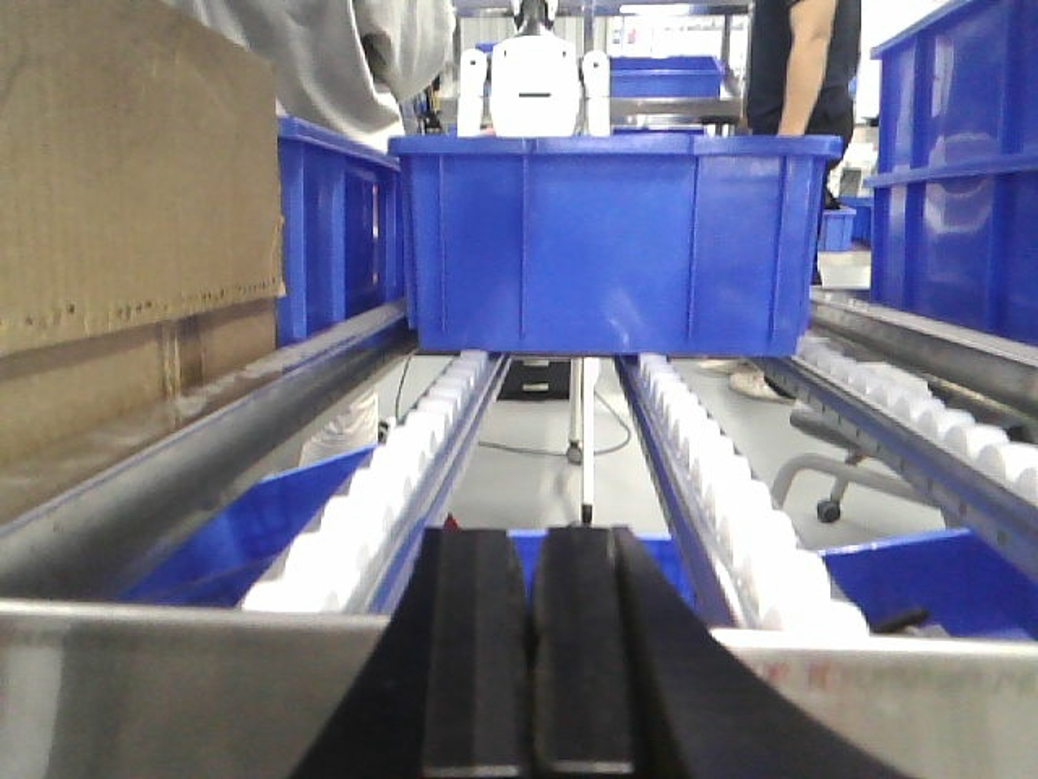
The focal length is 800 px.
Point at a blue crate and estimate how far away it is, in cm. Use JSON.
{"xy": [623, 244], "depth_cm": 63.6}
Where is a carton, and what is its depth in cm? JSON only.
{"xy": [132, 177], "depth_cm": 35.9}
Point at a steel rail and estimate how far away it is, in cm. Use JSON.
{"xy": [161, 680], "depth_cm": 17.4}
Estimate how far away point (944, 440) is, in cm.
44.0
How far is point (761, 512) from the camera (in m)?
0.325
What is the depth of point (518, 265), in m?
0.652
